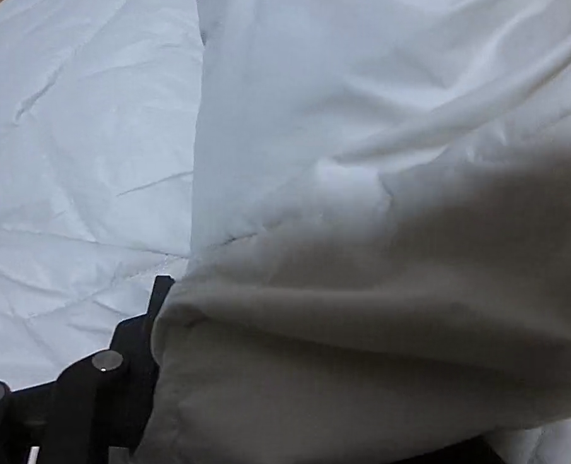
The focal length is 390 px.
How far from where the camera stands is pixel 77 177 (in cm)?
14.8

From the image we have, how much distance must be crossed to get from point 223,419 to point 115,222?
9.9cm

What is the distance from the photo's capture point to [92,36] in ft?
0.56

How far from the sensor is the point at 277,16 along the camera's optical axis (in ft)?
0.45

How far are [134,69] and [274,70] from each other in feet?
0.25

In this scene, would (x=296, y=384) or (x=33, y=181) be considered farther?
(x=33, y=181)

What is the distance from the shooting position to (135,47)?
6.54 inches

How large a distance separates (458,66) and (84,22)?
195 mm

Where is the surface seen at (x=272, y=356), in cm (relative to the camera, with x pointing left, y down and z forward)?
(0.2, 2.5, 7.6)

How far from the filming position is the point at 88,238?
0.14 m

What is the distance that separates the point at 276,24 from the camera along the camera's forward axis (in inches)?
5.36

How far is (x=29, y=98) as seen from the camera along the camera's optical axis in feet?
0.53

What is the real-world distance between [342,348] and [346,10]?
0.12 metres

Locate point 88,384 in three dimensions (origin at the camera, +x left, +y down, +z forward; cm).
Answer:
(3.8, 3.2, 6.8)

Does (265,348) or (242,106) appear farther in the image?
(242,106)

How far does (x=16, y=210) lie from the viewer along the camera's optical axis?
0.15 m

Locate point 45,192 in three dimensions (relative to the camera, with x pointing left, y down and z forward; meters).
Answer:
(0.105, -0.016, 0.148)

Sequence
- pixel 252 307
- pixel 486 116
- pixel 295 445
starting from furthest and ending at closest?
pixel 486 116 > pixel 252 307 > pixel 295 445

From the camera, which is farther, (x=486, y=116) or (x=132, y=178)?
(x=132, y=178)

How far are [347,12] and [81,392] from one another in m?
0.15

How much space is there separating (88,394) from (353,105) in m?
0.11

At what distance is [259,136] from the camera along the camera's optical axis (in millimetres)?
128

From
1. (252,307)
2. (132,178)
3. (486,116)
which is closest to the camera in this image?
(252,307)
